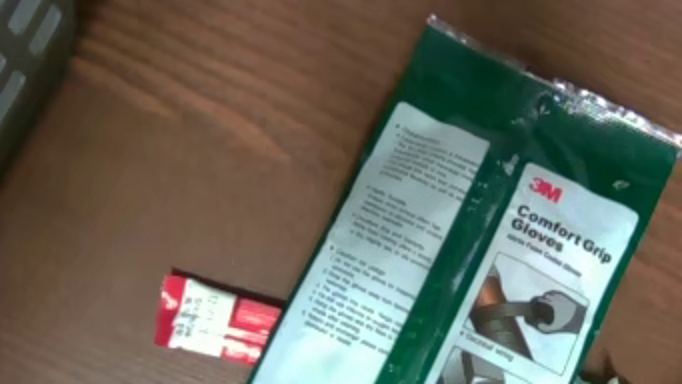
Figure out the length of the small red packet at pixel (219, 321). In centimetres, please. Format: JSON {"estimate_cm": 5.2}
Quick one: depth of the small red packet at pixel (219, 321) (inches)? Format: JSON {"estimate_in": 12.0}
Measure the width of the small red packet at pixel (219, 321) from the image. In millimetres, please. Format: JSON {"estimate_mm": 31}
